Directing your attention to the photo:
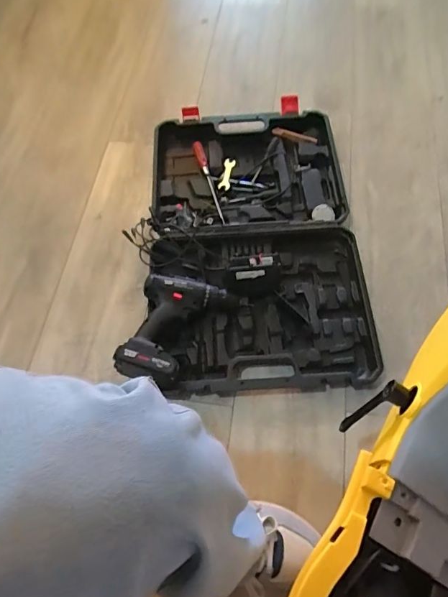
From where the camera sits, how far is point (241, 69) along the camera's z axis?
1.211 m

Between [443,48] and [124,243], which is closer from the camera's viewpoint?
[124,243]

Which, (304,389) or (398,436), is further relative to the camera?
(304,389)

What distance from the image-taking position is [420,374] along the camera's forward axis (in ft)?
1.847

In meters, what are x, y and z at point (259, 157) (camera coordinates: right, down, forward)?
(0.083, -0.324, 0.965)

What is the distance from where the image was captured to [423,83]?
107.2 cm

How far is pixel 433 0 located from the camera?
4.113ft

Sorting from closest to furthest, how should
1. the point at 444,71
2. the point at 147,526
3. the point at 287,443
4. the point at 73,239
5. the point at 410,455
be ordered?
the point at 147,526, the point at 410,455, the point at 287,443, the point at 73,239, the point at 444,71

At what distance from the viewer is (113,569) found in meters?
0.196

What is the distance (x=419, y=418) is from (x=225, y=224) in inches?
21.78

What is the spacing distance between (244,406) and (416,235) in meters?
0.514

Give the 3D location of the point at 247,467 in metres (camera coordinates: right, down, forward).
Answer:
(0.040, 0.288, 0.716)

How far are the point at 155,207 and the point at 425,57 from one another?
85.7cm

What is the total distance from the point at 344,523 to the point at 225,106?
3.486 feet

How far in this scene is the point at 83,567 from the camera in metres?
0.192

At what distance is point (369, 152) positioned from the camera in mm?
990

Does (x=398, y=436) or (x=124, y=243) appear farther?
(x=124, y=243)

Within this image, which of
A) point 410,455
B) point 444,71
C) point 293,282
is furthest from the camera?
point 444,71

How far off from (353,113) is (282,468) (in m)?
0.840

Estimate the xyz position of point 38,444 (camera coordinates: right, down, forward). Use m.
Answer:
(-0.092, 0.073, 0.209)

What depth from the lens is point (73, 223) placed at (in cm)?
96.3

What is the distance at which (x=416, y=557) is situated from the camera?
0.412m

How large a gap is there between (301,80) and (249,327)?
658mm
